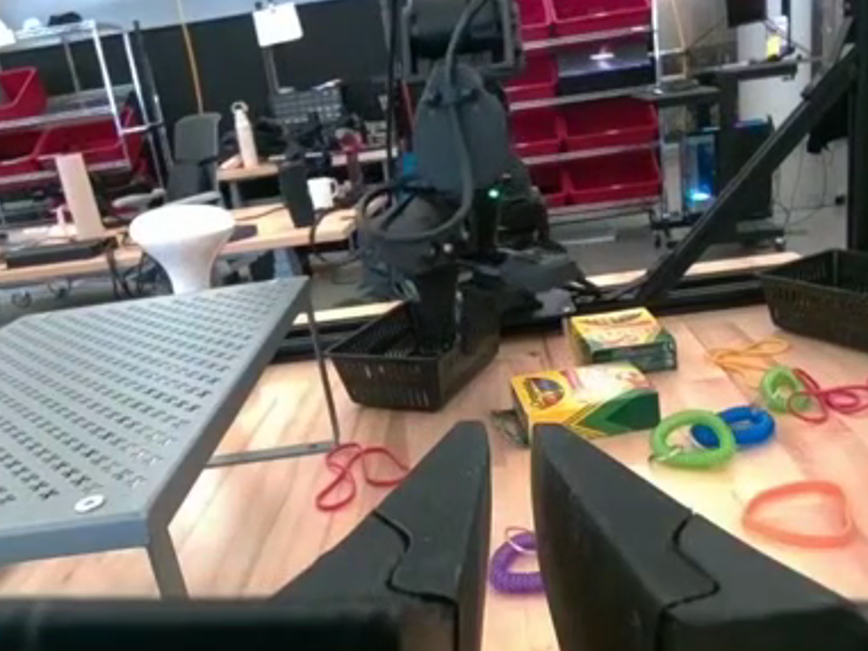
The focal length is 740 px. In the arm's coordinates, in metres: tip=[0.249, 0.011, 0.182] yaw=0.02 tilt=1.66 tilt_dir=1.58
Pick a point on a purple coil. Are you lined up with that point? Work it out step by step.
Purple coil: pixel (513, 583)
Where the gripper would land if lowered straight down: below the image
Gap right in the image ≈ -0.008 m
Gap up in the image ≈ 0.242 m
Image right, in the arm's axes = (cos(yaw), sin(yaw)) = (cos(0.02), sin(0.02)) = (1.000, 0.020)
Image up, in the arm's axes = (-sin(yaw), cos(yaw)) = (-0.020, 1.000)
Move = gap right * image right + gap up * image up = -0.008 * (1.000, 0.020) + 0.242 * (-0.020, 1.000) = (-0.013, 0.242) m
Target = tip + move = (0.249, 0.011) + (-0.013, 0.242) = (0.236, 0.253) m
Length of the move = sqrt((-0.013)^2 + 0.242^2) = 0.242 m
Lined up (within 0.02 m)? 0.242 >= 0.02, so no
